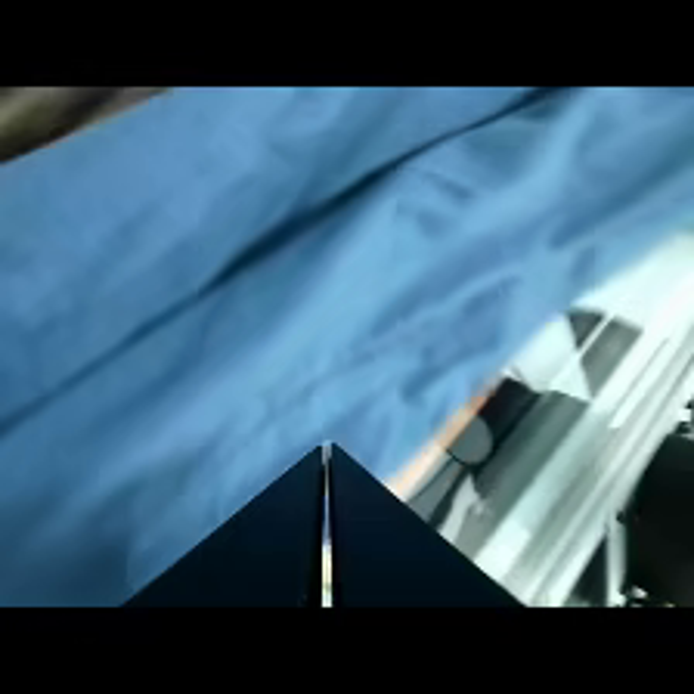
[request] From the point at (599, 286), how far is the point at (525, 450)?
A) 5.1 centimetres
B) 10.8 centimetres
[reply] B
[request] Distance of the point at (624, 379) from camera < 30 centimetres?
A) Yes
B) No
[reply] B
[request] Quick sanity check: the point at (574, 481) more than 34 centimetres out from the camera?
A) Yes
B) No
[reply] A
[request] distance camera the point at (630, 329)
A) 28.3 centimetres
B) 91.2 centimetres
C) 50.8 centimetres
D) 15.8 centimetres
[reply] C
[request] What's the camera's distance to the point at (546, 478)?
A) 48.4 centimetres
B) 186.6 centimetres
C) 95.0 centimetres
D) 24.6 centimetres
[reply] A
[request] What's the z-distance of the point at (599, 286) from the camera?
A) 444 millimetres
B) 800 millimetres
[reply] A
